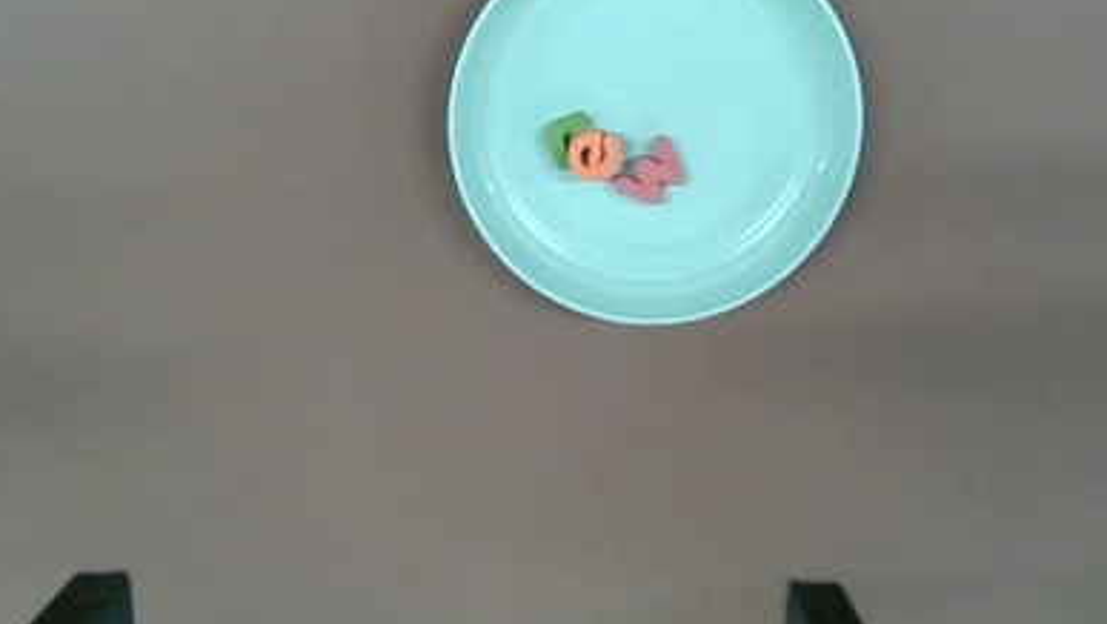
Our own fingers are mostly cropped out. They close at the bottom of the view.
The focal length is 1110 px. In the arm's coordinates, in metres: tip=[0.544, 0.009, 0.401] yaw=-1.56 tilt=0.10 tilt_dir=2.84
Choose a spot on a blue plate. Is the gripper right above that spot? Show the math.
Blue plate: pixel (670, 27)
Where the gripper would land: (536, 155)
Offset right in the picture ≈ 0.066 m
Offset up in the picture ≈ 0.062 m
Picture right, in the arm's axes = (cos(yaw), sin(yaw)) = (cos(-1.56), sin(-1.56)) = (0.011, -1.000)
Picture up, in the arm's axes = (-sin(yaw), cos(yaw)) = (1.000, 0.011)
Move = offset right * picture right + offset up * picture up = 0.066 * (0.011, -1.000) + 0.062 * (1.000, 0.011) = (0.063, -0.065) m
Target = tip + move = (0.544, 0.009) + (0.063, -0.065) = (0.607, -0.056) m
Distance to move = sqrt(0.063^2 + (-0.065)^2) = 0.091 m
Lined up (within 0.02 m)? 0.091 >= 0.02, so no
